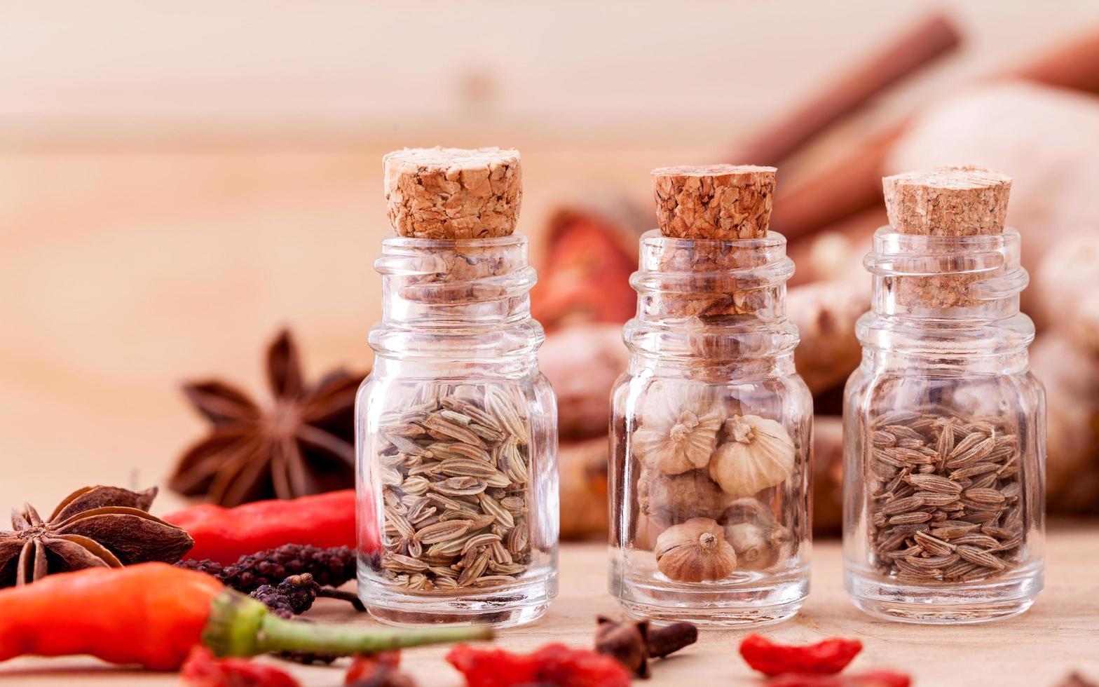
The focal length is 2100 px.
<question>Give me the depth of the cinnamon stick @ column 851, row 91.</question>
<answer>Around 38.1 centimeters.</answer>
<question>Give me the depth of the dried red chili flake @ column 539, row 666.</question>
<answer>Around 21.0 centimeters.</answer>
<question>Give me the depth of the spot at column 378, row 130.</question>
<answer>Around 42.1 centimeters.</answer>
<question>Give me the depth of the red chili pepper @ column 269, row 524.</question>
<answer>Around 25.4 centimeters.</answer>
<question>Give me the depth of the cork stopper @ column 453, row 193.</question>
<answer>Around 23.0 centimeters.</answer>
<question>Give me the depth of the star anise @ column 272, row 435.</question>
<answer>Around 30.2 centimeters.</answer>
